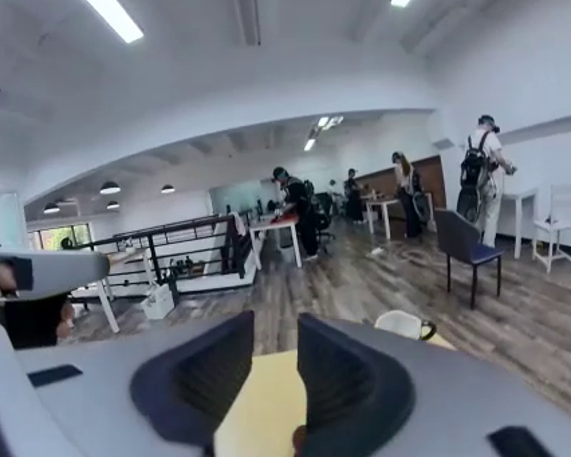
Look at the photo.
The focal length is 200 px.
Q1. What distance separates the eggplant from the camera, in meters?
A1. I'd need a view that shows the eggplant, and this one doesn't.

Q2. What depth would a depth sensor at the camera report for pixel x=244, y=286, in meters?
A2. About 2.7 m from the camera.

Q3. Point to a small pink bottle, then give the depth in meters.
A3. The camera can't see the small pink bottle from here.

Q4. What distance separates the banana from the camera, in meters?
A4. I can't find the banana in this picture.

Q5. Any cup in view?
A5. yes

